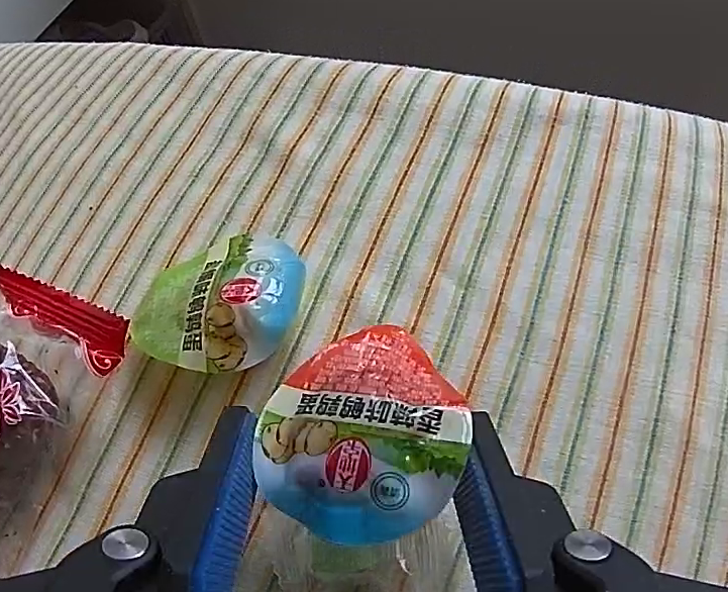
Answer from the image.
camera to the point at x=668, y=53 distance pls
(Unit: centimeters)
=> 55.9 cm
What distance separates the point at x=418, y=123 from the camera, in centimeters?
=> 19.2 cm
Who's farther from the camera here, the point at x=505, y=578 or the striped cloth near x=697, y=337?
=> the striped cloth near x=697, y=337
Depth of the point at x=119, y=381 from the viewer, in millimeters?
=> 159 mm
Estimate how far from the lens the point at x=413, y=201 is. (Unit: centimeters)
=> 17.7 cm
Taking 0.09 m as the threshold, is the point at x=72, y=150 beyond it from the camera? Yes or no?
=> yes
